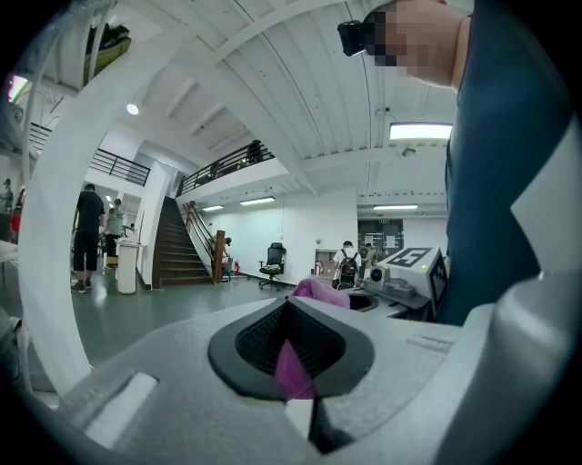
8.4 m — is pixel [408, 219] closer than that to the camera?
Options: Yes | No
Yes
Pixel [327, 256] or pixel [221, 290]: which one is farther away from the camera?
Options: pixel [327, 256] | pixel [221, 290]
pixel [327, 256]
Pixel [263, 105] and pixel [345, 158]: which of them is farther from the lens?
Options: pixel [263, 105] | pixel [345, 158]
pixel [345, 158]
What depth does the camera see pixel [265, 171] at?
Options: 2.69 m | 1.35 m
2.69 m
Tell me how far into the scene pixel [282, 211] sits, measured from the camera.
Options: 3.89 m | 0.80 m | 1.77 m | 0.37 m
3.89 m
How far do you reckon pixel [327, 256] is from pixel [263, 105]?
Options: 2.99 m | 4.59 m
2.99 m
